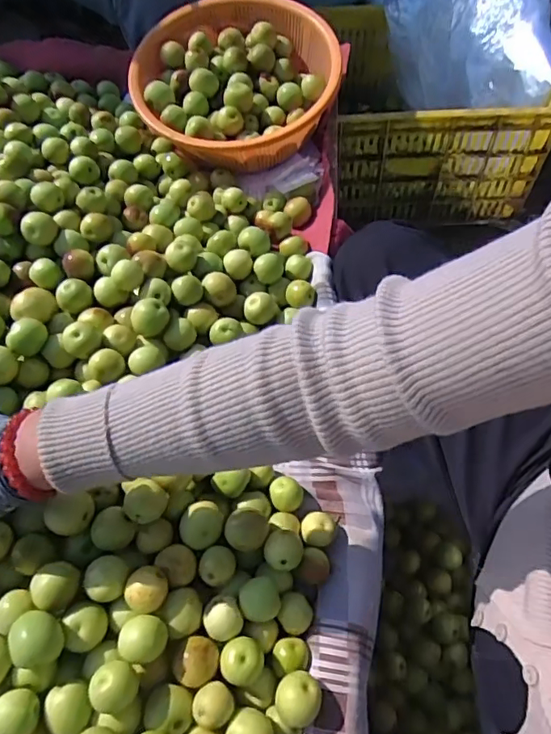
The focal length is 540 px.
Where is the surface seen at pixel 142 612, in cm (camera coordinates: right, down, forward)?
(-9.8, 18.2, 40.6)

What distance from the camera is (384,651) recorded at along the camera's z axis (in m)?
0.657

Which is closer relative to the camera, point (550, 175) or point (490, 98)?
point (490, 98)

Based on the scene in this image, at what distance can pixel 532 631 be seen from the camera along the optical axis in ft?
1.123

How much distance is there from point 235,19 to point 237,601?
76.8 cm

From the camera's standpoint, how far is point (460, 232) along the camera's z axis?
115.2cm

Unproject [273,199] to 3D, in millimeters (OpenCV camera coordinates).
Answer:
(-2, -211, 672)

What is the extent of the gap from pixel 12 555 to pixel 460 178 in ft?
3.242

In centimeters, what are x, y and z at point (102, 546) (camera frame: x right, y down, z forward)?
(-13.8, 14.3, 43.6)

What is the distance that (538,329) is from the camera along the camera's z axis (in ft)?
0.782

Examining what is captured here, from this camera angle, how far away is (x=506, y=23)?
0.980 m

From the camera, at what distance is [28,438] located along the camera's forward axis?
36.4 cm

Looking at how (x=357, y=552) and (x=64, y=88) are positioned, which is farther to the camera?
(x=64, y=88)

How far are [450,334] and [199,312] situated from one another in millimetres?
333

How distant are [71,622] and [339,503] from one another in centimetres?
24.1

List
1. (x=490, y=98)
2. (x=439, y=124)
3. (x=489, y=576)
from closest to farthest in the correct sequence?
(x=489, y=576) → (x=439, y=124) → (x=490, y=98)

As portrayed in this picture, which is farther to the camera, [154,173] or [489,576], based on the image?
[154,173]

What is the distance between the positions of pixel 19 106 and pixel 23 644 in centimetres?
67.0

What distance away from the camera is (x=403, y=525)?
0.745m

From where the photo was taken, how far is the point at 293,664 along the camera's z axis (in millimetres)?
422

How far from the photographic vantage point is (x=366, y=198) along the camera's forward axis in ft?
3.632

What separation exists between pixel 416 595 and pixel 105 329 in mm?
504

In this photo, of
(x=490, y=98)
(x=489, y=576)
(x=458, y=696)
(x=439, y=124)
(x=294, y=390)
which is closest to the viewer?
(x=294, y=390)
